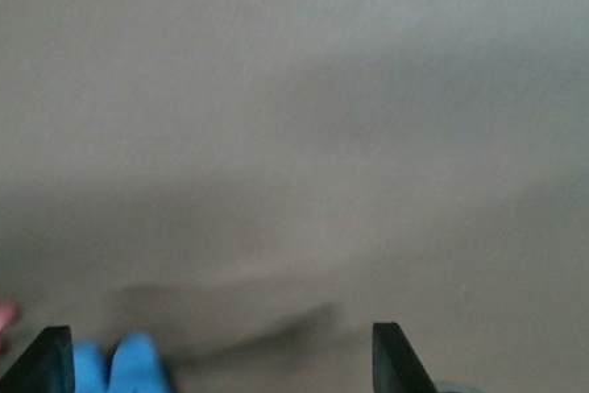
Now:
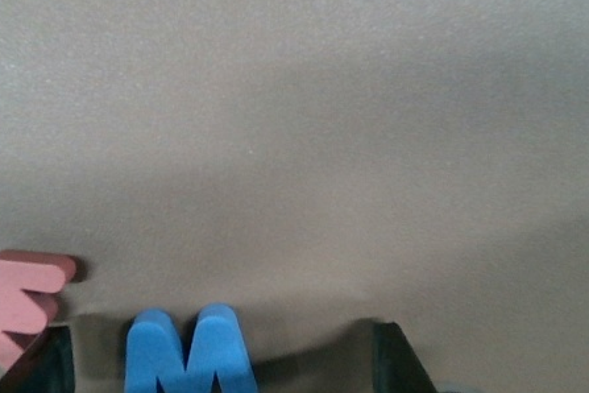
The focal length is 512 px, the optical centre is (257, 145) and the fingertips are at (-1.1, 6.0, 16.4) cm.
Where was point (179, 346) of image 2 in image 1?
[102, 371]
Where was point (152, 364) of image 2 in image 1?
[80, 389]
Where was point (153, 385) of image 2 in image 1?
out of view
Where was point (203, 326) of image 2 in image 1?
[122, 353]
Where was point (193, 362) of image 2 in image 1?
[114, 384]
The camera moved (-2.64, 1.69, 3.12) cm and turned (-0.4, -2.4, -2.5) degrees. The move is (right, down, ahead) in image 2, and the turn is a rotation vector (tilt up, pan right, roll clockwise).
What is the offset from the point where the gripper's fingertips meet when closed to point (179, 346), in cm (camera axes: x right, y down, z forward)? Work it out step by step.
Same point in image 1: (102, 371)
Lens distortion: small
With the camera's turn undone = (102, 371) rotated by (0.4, 2.4, 2.5) degrees = (116, 358)
Parallax in x = 116 - 179 = -63 px
Pixels from centre = 116 - 257 = -141 px
Depth = (focal length · move right - pixels from centre · move ahead) / parallax = (512 · (-2.64) - (-141) · 3.12) / (-63) = (-1351.68 - (-439.92)) / (-63) = -911.76 / (-63) = 14.5 cm
Right of the camera = (x - centre x) · depth / focal length = (179 - 257) · 14.5 / 512 = -2.2 cm
Down from the camera = (y - centre y) · depth / focal length = (346 - 145) · 14.5 / 512 = 5.7 cm
Offset = (right, down, depth) - fingertips = (-2.2, 5.7, 14.5) - (-1.1, 6.0, 16.4) = (-1.1, -0.3, -1.9) cm
Between the fingers? yes
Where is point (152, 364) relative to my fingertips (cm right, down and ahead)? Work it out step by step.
Same point in image 1: (80, 389)
Lens distortion: small
With the camera's turn undone = (80, 389) rotated by (0.4, 2.4, 2.5) degrees = (94, 374)
Parallax in x = 94 - 152 = -58 px
Pixels from centre = 94 - 257 = -163 px
Depth = (focal length · move right - pixels from centre · move ahead) / parallax = (512 · (-2.64) - (-163) · 3.12) / (-58) = (-1351.68 - (-508.56)) / (-58) = -843.12 / (-58) = 14.5 cm
Right of the camera = (x - centre x) · depth / focal length = (152 - 257) · 14.5 / 512 = -3.0 cm
Down from the camera = (y - centre y) · depth / focal length = (364 - 145) · 14.5 / 512 = 6.2 cm
Offset = (right, down, depth) - fingertips = (-3.0, 6.2, 14.5) - (-1.1, 6.0, 16.4) = (-1.9, 0.2, -1.9) cm
Between the fingers? yes
